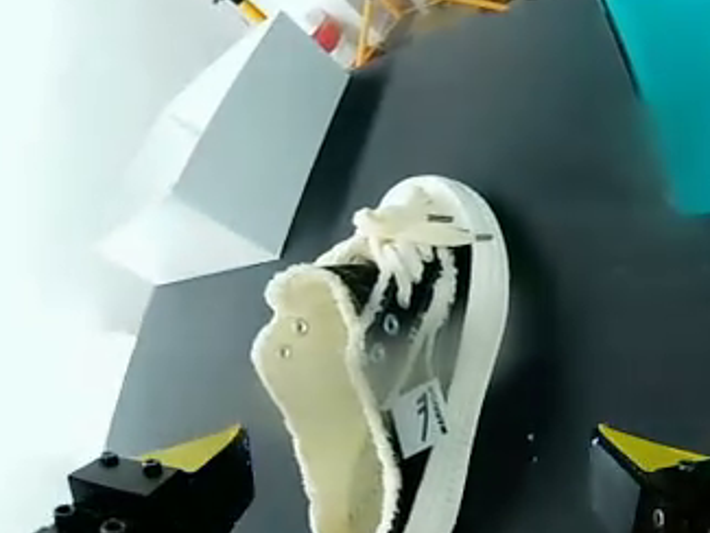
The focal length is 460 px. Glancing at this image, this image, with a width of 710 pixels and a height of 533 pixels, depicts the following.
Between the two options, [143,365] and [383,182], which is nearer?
[383,182]

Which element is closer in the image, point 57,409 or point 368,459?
point 368,459

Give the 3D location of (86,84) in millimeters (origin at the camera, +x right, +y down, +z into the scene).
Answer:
(-1023, -665, 1402)

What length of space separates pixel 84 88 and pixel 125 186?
3.452 ft

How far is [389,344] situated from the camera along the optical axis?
217mm

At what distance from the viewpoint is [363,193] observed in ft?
1.46

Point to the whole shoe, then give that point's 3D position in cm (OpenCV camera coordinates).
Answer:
(389, 357), at (1.6, 4.3, 21.5)

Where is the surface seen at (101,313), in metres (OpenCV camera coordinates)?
(-0.920, 0.160, 1.473)

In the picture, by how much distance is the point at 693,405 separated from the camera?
17.1cm

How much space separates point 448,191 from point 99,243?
22.23 inches

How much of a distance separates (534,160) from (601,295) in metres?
0.13

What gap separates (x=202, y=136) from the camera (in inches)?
17.21

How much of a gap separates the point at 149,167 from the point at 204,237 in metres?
0.35

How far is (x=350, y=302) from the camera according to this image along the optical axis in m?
0.21

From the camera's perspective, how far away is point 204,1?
164.1cm

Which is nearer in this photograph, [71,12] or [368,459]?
[368,459]

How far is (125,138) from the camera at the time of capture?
4.995 ft

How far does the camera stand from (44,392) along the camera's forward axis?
4.278 ft
